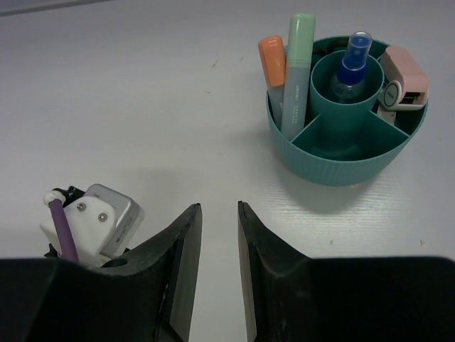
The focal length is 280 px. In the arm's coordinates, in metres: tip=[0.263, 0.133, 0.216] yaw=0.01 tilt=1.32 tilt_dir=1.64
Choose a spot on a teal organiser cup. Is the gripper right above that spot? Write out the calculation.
Teal organiser cup: at (341, 167)
Spot straight below the gripper: (261, 260)
Offset right in the picture ≈ 0.088 m
Offset up in the picture ≈ 0.068 m
Picture right, in the arm's axes = (cos(yaw), sin(yaw)) = (cos(0.01), sin(0.01)) = (1.000, 0.010)
Picture up, in the arm's axes = (-sin(yaw), cos(yaw)) = (-0.010, 1.000)
Move = offset right × picture right + offset up × picture up = 0.088 × (1.000, 0.010) + 0.068 × (-0.010, 1.000) = (0.087, 0.069) m
Target = tip + move = (0.263, 0.133) + (0.087, 0.069) = (0.350, 0.202) m
Distance to move = √(0.087² + 0.069²) = 0.111 m
Lined up (within 0.02 m)? 0.111 ≥ 0.02, so no
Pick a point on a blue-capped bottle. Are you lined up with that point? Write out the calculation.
Blue-capped bottle: at (352, 71)
Spot straight below the gripper: (261, 260)
Offset right in the picture ≈ 0.100 m
Offset up in the picture ≈ 0.130 m
Picture right, in the arm's axes = (cos(yaw), sin(yaw)) = (cos(0.01), sin(0.01)) = (1.000, 0.010)
Picture up, in the arm's axes = (-sin(yaw), cos(yaw)) = (-0.010, 1.000)
Move = offset right × picture right + offset up × picture up = 0.100 × (1.000, 0.010) + 0.130 × (-0.010, 1.000) = (0.099, 0.131) m
Target = tip + move = (0.263, 0.133) + (0.099, 0.131) = (0.362, 0.264) m
Distance to move = √(0.099² + 0.131²) = 0.164 m
Lined up (within 0.02 m)? 0.164 ≥ 0.02, so no
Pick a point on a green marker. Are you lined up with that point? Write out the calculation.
Green marker: at (298, 64)
Spot straight below the gripper: (261, 260)
Offset right in the picture ≈ 0.059 m
Offset up in the picture ≈ 0.154 m
Picture right, in the arm's axes = (cos(yaw), sin(yaw)) = (cos(0.01), sin(0.01)) = (1.000, 0.010)
Picture up, in the arm's axes = (-sin(yaw), cos(yaw)) = (-0.010, 1.000)
Move = offset right × picture right + offset up × picture up = 0.059 × (1.000, 0.010) + 0.154 × (-0.010, 1.000) = (0.057, 0.155) m
Target = tip + move = (0.263, 0.133) + (0.057, 0.155) = (0.320, 0.288) m
Distance to move = √(0.057² + 0.155²) = 0.165 m
Lined up (within 0.02 m)? 0.165 ≥ 0.02, so no
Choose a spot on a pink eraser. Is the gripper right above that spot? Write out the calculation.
Pink eraser: at (405, 75)
Spot straight below the gripper: (261, 260)
Offset right in the picture ≈ 0.146 m
Offset up in the picture ≈ 0.131 m
Picture right, in the arm's axes = (cos(yaw), sin(yaw)) = (cos(0.01), sin(0.01)) = (1.000, 0.010)
Picture up, in the arm's axes = (-sin(yaw), cos(yaw)) = (-0.010, 1.000)
Move = offset right × picture right + offset up × picture up = 0.146 × (1.000, 0.010) + 0.131 × (-0.010, 1.000) = (0.145, 0.132) m
Target = tip + move = (0.263, 0.133) + (0.145, 0.132) = (0.408, 0.265) m
Distance to move = √(0.145² + 0.132²) = 0.196 m
Lined up (within 0.02 m)? 0.196 ≥ 0.02, so no
